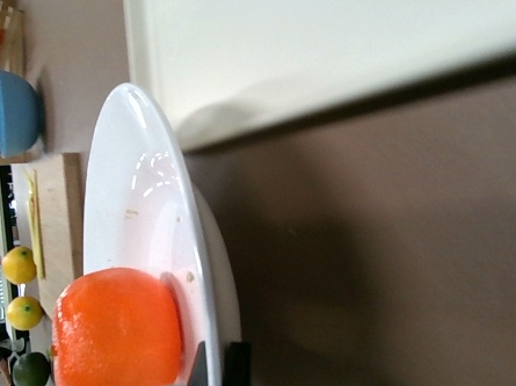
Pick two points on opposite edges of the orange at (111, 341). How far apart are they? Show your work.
Real span ≈ 5.7 cm
Opposite edges: (52, 341), (180, 341)
Apparent span = 180 − 52 = 128 px
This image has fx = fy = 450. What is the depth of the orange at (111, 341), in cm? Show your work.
Distance = focal length × real span / apparent span = 450 × 5.7 / 128 = 20.0 cm
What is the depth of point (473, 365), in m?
0.123
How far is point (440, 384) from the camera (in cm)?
13.2
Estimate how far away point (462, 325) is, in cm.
12.5
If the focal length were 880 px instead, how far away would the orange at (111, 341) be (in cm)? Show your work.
Distance = focal length × real span / apparent span = 880 × 5.7 / 128 = 39.2 cm
